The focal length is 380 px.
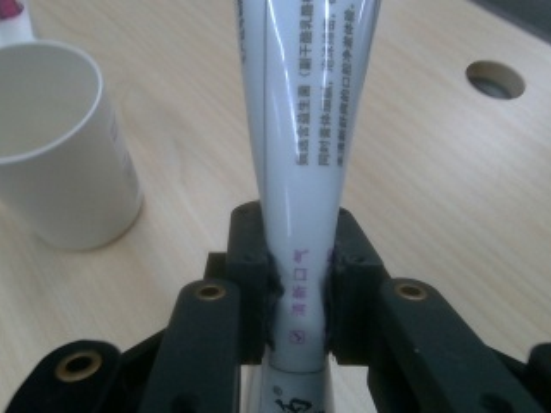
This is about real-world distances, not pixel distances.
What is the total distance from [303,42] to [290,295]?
50 millimetres

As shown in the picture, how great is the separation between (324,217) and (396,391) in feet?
0.112

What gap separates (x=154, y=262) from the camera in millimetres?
229

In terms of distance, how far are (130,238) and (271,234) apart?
182 millimetres

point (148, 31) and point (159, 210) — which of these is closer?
point (159, 210)

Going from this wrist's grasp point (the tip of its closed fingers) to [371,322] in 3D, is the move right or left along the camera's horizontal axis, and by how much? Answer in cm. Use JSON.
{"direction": "right", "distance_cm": 1.7}

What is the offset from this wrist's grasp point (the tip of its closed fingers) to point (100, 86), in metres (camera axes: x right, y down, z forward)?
(-0.082, -0.062, 0.054)

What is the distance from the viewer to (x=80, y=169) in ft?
0.544

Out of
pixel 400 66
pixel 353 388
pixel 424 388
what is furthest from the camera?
pixel 400 66

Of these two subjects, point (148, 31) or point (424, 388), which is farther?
point (148, 31)

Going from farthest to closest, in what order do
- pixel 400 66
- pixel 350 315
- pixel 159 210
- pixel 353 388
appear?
1. pixel 400 66
2. pixel 159 210
3. pixel 353 388
4. pixel 350 315

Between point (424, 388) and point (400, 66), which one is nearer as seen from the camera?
point (424, 388)

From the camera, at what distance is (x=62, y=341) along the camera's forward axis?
0.201 m

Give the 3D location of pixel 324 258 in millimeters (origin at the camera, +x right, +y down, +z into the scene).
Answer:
(10, 11, 79)

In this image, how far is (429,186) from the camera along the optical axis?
273 millimetres

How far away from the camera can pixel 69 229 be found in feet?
0.659

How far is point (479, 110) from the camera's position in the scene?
316 millimetres

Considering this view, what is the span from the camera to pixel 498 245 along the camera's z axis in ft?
0.831

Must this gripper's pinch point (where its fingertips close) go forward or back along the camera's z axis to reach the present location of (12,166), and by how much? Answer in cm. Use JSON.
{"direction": "forward", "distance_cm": 3.5}

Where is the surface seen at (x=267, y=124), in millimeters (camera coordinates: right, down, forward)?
(-2, -16, 75)

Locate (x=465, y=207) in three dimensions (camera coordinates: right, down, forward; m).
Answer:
(0.131, 0.001, 0.267)

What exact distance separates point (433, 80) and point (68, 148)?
298 millimetres

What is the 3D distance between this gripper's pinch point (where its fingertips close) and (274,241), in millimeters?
35

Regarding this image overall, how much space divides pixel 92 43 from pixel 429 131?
299 millimetres

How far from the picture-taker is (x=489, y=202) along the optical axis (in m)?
0.271

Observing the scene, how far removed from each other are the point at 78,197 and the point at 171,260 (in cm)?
7.2

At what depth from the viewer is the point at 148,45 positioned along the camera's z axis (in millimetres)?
329
